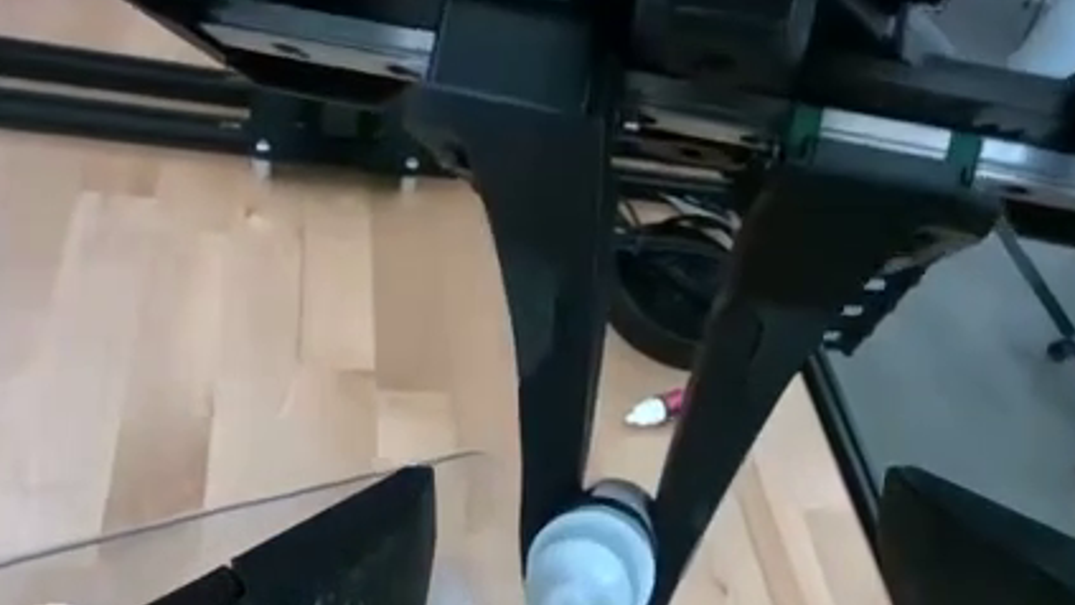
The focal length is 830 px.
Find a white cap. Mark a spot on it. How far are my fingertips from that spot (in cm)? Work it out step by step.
Where the fingertips would meet: pixel (662, 498), depth ≈ 11.0 cm
White cap: pixel (588, 583), depth ≈ 12.0 cm
Ahead = object depth − fingertip depth = 12.0 − 11.0 = 1.0 cm
Right of the fingertips ≈ -1.0 cm
Down from the fingertips ≈ 1.4 cm
Straight-line distance = √(ahead² + right² + down²) = √(1.0² + (-1.0)² + 1.4²) = 2.0 cm
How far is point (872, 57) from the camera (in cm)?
12.5
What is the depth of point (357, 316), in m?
0.56
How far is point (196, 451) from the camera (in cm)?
46.6
